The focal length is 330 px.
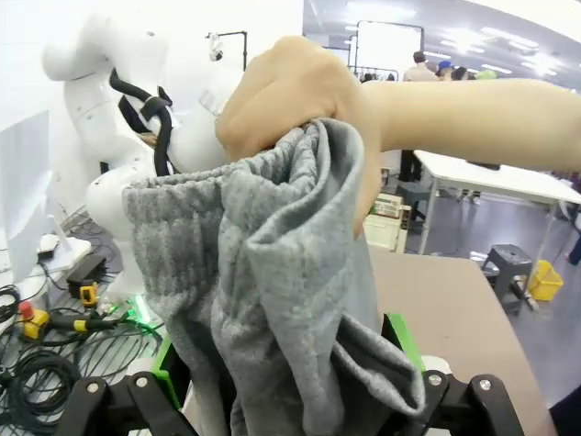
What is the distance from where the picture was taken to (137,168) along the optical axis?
2.054 ft

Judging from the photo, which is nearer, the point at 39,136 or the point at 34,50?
the point at 39,136

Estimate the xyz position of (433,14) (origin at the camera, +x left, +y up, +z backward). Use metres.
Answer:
(-2.081, 2.986, -3.901)

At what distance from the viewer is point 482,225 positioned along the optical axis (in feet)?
10.222

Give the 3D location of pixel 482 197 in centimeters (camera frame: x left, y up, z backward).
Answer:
(-256.5, 28.5, -394.4)

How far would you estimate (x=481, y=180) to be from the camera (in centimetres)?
161.7

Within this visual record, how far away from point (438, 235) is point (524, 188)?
54.37 inches

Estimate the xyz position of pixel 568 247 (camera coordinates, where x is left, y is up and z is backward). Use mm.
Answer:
(-3021, -291, -2697)

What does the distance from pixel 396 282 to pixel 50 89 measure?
2859 mm

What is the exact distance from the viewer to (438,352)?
52.8 cm

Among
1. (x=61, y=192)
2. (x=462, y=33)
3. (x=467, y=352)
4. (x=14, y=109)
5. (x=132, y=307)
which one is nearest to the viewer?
(x=467, y=352)

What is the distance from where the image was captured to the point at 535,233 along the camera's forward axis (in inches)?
116.94

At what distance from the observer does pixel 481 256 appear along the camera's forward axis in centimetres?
219.1

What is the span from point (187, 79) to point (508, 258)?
3.348 m

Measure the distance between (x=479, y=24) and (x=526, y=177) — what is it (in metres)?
3.483

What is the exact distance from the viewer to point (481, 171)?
70.58 inches

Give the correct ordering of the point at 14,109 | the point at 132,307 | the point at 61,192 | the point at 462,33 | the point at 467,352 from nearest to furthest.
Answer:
1. the point at 467,352
2. the point at 132,307
3. the point at 14,109
4. the point at 61,192
5. the point at 462,33

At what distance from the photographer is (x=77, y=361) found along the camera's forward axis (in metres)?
0.595

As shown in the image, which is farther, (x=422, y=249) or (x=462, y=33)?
(x=462, y=33)

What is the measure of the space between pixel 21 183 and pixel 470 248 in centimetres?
305.2

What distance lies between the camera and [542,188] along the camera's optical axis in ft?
5.272

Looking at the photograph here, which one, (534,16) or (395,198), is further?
(534,16)

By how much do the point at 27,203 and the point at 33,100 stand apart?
1.980 m
